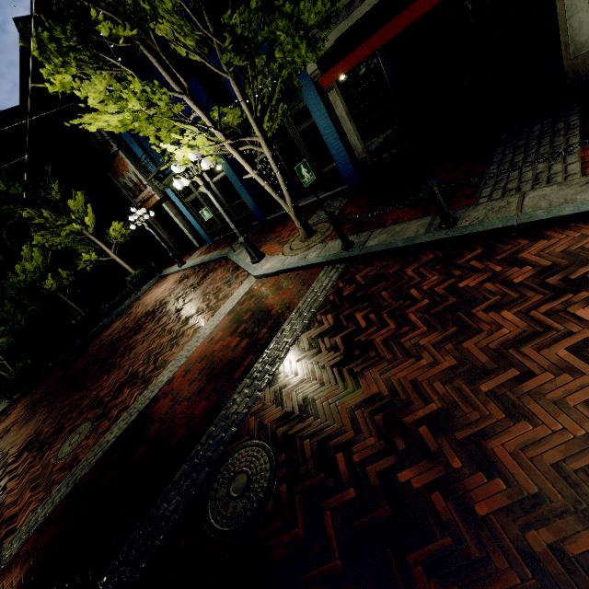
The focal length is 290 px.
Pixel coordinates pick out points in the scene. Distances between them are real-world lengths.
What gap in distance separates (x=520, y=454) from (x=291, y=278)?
212 inches

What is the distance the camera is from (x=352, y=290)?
520cm

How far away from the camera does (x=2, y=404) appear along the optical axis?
1419 cm

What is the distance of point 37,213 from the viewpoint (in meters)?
14.1

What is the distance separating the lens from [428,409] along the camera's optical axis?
9.36 ft

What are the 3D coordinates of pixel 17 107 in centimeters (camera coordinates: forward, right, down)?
(2064, -1938, -1313)

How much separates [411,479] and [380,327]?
1.97 metres

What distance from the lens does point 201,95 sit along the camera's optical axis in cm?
1078

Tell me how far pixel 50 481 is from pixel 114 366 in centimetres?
389

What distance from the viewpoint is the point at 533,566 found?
1779mm

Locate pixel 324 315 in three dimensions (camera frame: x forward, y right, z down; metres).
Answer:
(5.09, 0.52, 0.36)

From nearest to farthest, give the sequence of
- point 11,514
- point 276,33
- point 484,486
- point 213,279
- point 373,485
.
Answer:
point 484,486, point 373,485, point 276,33, point 11,514, point 213,279

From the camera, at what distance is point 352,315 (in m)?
4.64

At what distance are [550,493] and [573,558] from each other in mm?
334

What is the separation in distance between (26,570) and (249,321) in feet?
16.4

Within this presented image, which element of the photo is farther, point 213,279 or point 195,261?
point 195,261

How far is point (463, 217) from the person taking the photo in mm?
4766

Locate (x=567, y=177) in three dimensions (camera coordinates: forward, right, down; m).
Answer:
(4.12, 3.81, -1.64)

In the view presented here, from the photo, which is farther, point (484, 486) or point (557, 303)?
point (557, 303)

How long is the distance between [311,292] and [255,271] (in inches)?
118

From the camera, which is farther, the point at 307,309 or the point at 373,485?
the point at 307,309

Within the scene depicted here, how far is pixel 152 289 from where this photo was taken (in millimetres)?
16594

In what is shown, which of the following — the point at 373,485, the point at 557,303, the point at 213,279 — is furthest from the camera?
the point at 213,279
